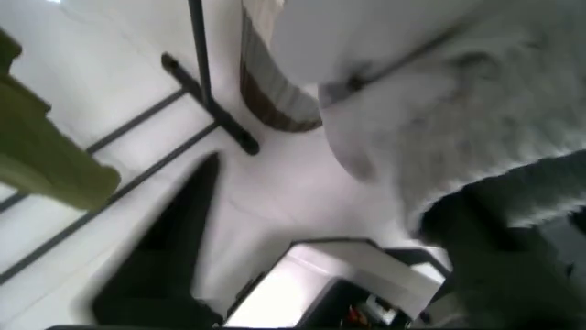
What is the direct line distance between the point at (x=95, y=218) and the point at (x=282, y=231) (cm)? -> 45.4 cm
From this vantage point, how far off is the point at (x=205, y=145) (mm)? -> 813 mm
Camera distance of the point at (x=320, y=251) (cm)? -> 52.0 cm
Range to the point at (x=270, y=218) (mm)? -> 781 mm
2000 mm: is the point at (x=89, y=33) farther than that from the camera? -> no
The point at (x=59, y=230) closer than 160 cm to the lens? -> yes
